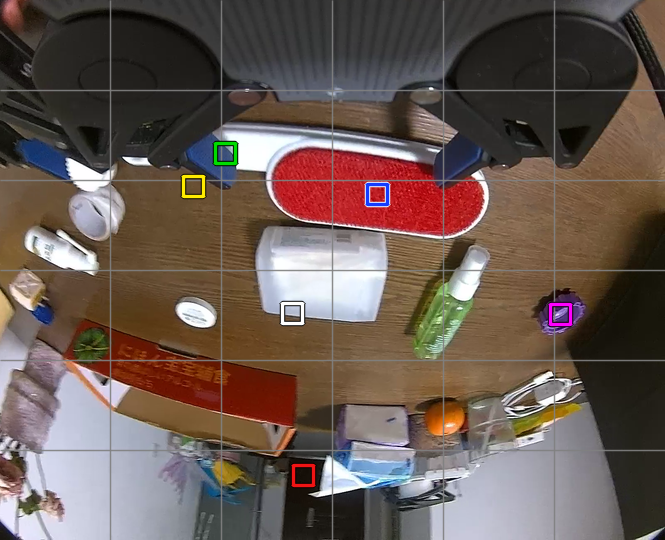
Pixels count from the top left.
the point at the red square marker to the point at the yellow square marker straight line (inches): 183.8
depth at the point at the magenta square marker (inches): 10.0
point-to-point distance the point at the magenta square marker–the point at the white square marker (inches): 10.4
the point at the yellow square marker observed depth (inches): 7.6
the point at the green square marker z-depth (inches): 5.0
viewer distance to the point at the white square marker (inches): 8.7
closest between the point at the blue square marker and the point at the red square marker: point at the blue square marker
